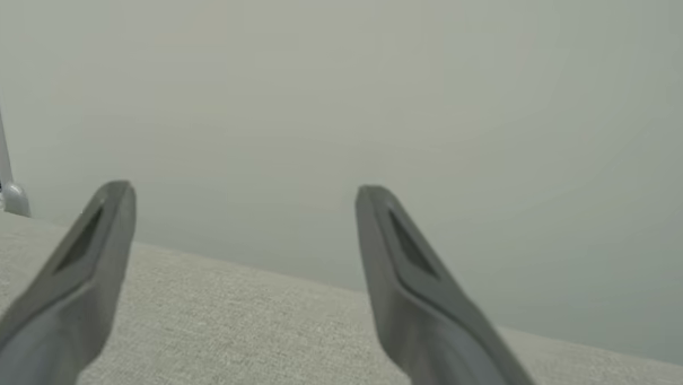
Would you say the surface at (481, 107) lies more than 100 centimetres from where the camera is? No
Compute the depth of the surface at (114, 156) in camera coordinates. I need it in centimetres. 63.8
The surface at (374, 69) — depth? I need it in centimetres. 50.7
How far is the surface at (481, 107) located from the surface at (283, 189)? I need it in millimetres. 210
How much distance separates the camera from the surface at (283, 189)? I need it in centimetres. 58.7
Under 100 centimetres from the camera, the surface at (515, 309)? Yes
